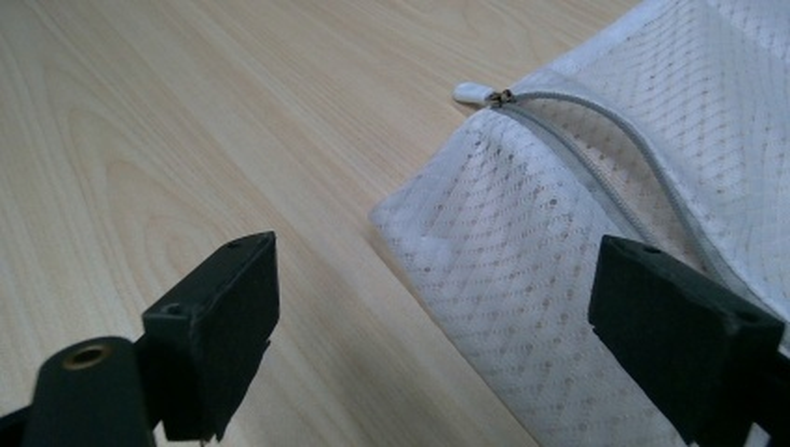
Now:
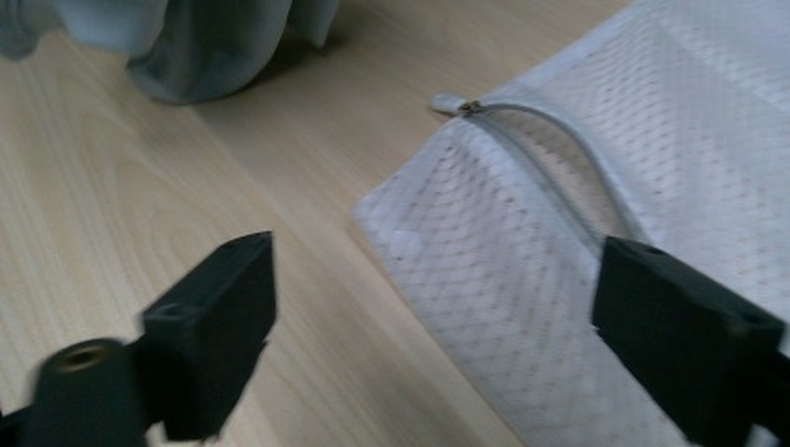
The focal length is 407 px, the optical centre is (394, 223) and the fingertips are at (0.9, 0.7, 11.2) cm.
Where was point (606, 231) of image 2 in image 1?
[661, 236]
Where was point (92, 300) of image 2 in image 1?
[77, 317]
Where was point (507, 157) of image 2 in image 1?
[548, 153]
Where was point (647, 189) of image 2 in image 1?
[707, 187]
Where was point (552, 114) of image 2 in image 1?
[597, 103]
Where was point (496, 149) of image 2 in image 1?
[534, 144]
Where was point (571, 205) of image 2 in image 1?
[621, 207]
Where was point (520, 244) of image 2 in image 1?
[567, 253]
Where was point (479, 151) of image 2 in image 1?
[515, 147]
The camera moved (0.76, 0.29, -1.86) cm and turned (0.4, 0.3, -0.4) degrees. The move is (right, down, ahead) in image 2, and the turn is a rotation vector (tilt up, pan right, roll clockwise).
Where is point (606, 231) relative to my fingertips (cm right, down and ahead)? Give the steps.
In image 1: (661, 236)
Lens distortion: small
Without the rotation = (661, 236) rotated by (-0.4, -0.3, 0.4) degrees = (658, 241)
Shift in x = 658 - 606 = 52 px
Pixels from centre = 658 - 394 = 264 px
Depth = (focal length * move right - pixels from centre * move ahead) / shift = (407 * 0.76 - 264 * (-1.86)) / 52 = (309.32 - (-491.04)) / 52 = 800.36 / 52 = 15.4 cm
Right of the camera = (x - centre x) * depth / focal length = (606 - 394) * 15.4 / 407 = 8.0 cm
Down from the camera = (y - centre y) * depth / focal length = (231 - 223) * 15.4 / 407 = 0.3 cm
Offset = (right, down, depth) - fingertips = (8.0, 0.3, 15.4) - (0.9, 0.7, 11.2) = (7.1, -0.4, 4.2) cm
Would closing now pinch that exact spot? no
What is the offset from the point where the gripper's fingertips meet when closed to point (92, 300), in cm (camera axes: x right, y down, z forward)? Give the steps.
In image 1: (77, 317)
Lens distortion: small
Without the rotation = (77, 317) rotated by (-0.4, -0.3, 0.4) degrees = (72, 318)
Shift in x = 72 - 92 = -20 px
Pixels from centre = 72 - 394 = -322 px
Depth = (focal length * move right - pixels from centre * move ahead) / shift = (407 * 0.76 - (-322) * (-1.86)) / (-20) = (309.32 - 598.92) / (-20) = -289.6 / (-20) = 14.5 cm
Right of the camera ~ -10.9 cm
Down from the camera ~ 2.8 cm
Offset = (right, down, depth) - fingertips = (-10.9, 2.8, 14.5) - (0.9, 0.7, 11.2) = (-11.8, 2.1, 3.3) cm
Would closing now pinch that exact spot? no
